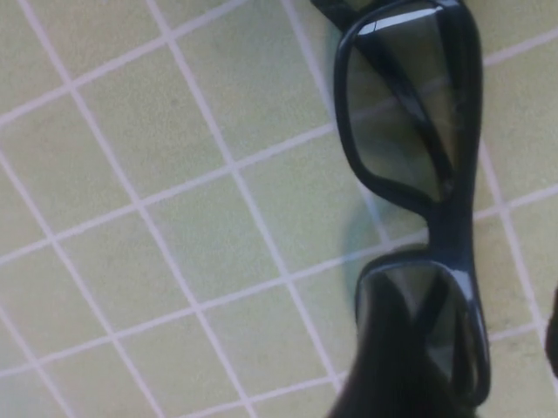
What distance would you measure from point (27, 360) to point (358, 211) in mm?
173

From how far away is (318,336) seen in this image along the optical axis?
8.91 inches

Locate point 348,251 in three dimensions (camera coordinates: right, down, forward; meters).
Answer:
(0.028, 0.012, 0.211)

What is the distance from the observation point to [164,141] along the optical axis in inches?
8.03

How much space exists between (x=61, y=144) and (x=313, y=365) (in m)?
0.139

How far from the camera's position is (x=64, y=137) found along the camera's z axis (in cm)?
20.7

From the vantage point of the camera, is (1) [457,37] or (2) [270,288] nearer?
(1) [457,37]

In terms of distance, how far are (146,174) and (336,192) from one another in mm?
75

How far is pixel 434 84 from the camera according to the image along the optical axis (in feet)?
0.586

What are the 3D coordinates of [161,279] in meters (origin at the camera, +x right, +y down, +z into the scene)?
(-0.049, 0.026, 0.226)

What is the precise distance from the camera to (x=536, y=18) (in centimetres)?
17.2

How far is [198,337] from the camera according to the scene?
0.235 meters

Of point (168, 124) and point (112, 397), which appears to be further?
point (112, 397)

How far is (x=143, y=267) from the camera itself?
0.225m

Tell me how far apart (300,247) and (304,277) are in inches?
0.53

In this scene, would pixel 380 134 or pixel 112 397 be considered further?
pixel 112 397

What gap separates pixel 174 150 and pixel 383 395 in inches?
6.20

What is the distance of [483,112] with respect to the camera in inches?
7.29

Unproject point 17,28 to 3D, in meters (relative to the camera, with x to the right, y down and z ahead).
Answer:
(-0.093, -0.069, 0.191)

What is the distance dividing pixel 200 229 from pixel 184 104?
50 millimetres

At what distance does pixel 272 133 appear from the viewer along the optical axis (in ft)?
0.645
